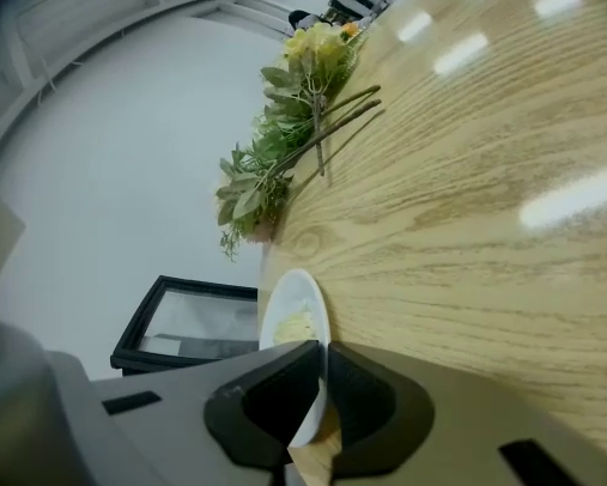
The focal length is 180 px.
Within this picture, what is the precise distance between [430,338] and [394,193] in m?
0.077

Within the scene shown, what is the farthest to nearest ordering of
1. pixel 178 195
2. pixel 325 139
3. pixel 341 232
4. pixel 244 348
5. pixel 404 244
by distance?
pixel 178 195
pixel 244 348
pixel 325 139
pixel 341 232
pixel 404 244

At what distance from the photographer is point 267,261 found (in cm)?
30.8

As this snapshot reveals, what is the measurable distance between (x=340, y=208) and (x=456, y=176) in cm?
8.8

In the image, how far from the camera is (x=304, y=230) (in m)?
0.196

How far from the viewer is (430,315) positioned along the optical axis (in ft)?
0.199

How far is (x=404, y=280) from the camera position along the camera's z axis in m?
0.077

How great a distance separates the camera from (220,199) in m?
0.257

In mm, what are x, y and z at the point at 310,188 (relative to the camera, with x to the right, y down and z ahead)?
(8, -64, 208)

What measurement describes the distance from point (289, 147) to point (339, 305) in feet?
0.830

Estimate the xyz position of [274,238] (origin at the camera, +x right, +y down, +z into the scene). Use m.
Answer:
(-0.048, -0.007, 0.301)

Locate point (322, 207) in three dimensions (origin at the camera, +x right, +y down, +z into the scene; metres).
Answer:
(0.018, -0.034, 0.169)

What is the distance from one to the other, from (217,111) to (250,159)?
47.52 inches

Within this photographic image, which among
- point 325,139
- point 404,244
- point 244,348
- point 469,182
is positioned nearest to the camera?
point 469,182

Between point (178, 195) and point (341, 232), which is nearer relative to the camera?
point (341, 232)

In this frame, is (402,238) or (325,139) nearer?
(402,238)

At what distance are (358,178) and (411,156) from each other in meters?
0.045

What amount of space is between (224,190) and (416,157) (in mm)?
246

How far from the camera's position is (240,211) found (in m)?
0.225

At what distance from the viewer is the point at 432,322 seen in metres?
0.059

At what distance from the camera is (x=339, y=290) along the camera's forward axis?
11.9 cm

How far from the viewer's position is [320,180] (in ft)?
0.618

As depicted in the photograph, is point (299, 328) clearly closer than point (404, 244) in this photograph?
No
